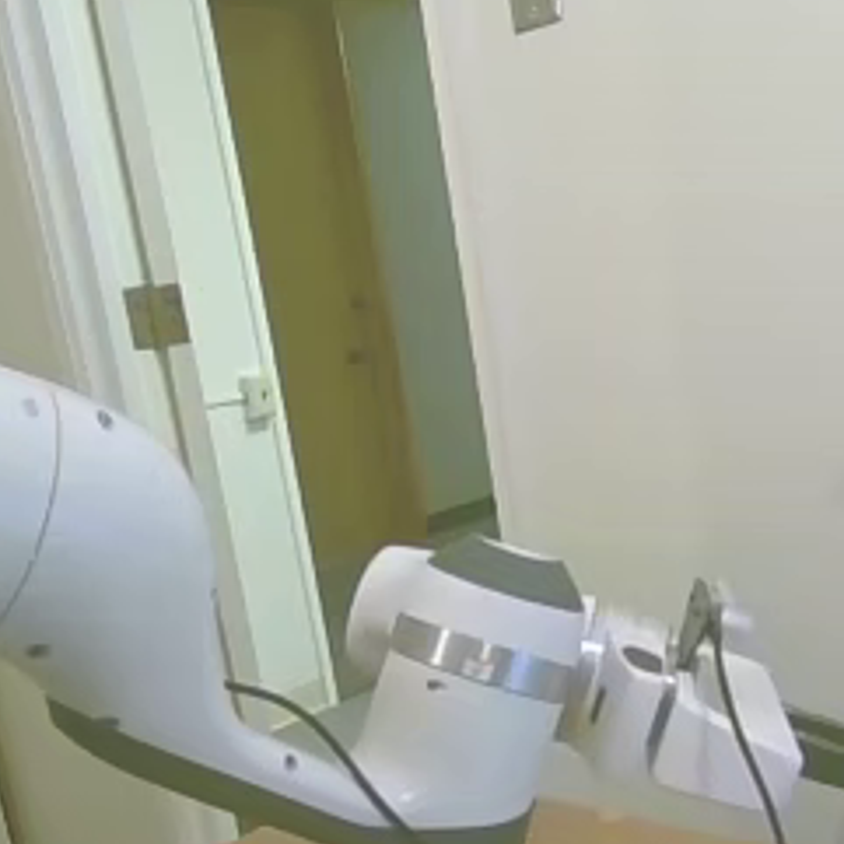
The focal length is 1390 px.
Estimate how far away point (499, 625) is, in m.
0.679
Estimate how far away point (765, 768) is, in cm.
72.2
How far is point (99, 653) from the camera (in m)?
0.549
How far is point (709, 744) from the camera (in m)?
0.723
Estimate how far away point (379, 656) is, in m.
0.777
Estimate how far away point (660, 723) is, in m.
0.740
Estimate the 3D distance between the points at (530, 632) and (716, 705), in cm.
14.5
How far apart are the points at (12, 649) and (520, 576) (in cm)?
24.3
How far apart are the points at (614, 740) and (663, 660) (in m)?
0.058
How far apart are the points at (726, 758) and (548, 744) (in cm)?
9.4
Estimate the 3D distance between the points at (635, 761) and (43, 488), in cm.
33.9
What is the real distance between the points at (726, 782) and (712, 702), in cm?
7.1
